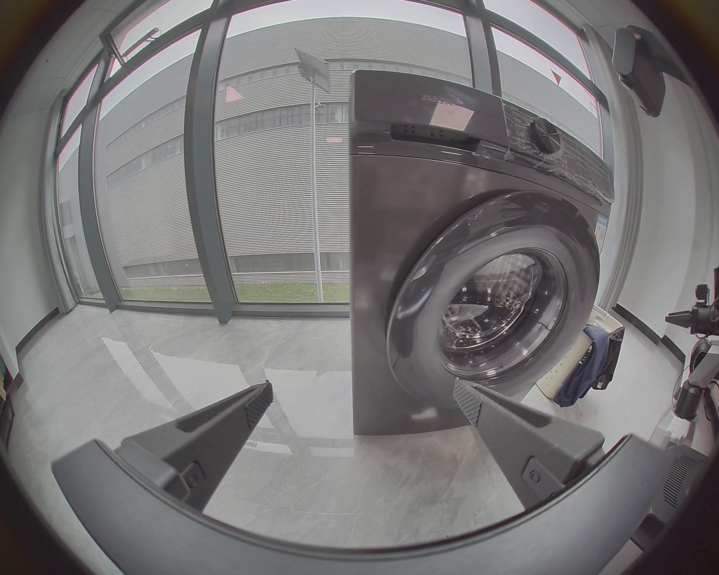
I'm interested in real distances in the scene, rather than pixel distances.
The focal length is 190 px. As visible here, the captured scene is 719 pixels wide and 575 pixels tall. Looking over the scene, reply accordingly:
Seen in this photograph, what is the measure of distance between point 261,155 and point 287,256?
56.0cm

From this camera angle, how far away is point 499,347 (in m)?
0.42

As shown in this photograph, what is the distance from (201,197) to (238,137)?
0.36 metres

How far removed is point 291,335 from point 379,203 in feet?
3.01

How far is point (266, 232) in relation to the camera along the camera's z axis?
0.98 meters

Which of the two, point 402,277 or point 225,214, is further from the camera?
point 225,214

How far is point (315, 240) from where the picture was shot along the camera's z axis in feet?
3.33

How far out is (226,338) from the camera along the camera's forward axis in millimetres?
929

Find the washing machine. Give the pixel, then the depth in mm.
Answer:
[396,224], 253 mm

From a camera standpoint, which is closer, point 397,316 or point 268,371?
point 397,316

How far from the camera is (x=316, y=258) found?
1.06 meters

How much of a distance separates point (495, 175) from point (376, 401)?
0.50 meters

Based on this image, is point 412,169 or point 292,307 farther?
point 292,307

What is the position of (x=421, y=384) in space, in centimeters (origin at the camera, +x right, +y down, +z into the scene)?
(12.5, 19.6, 35.9)

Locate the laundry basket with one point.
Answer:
(552, 379)

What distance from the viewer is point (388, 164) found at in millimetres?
218

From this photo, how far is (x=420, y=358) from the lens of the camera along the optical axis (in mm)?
329

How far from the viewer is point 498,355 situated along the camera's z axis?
40.0cm

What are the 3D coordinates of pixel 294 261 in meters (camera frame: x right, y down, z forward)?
(-0.368, -0.145, 1.063)
